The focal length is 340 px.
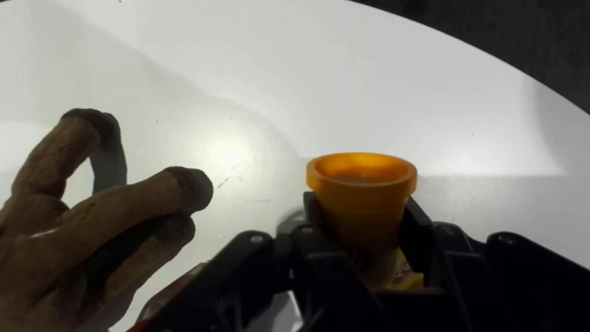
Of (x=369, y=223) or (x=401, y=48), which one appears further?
(x=401, y=48)

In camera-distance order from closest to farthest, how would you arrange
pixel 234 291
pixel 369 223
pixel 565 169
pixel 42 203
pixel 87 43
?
pixel 234 291 < pixel 369 223 < pixel 42 203 < pixel 565 169 < pixel 87 43

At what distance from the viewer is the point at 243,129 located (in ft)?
0.806

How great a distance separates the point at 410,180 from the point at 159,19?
0.216 metres

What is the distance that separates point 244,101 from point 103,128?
0.108 metres

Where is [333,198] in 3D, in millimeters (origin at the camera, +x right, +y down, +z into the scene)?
(16, 13, 144)

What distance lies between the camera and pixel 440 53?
23.5 cm

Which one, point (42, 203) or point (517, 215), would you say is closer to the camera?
point (42, 203)

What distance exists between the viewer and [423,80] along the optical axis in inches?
9.23

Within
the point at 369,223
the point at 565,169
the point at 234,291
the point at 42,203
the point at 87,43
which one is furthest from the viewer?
the point at 87,43

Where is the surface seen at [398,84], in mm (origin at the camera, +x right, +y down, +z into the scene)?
(71, -59, 236)

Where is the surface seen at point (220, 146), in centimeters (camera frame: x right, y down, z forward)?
(-5.5, -1.6, 24.7)

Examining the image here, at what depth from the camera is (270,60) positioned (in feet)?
0.797

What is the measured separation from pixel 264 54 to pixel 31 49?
178 mm

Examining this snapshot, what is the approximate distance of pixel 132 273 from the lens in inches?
8.93

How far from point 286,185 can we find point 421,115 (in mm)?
106

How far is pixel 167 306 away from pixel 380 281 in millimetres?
100

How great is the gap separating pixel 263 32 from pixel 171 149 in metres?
0.109

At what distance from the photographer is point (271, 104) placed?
0.799 ft

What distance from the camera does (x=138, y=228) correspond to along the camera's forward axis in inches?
8.81

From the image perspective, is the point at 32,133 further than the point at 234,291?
Yes

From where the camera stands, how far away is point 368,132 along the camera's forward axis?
238mm

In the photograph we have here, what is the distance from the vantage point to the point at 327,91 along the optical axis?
0.240m
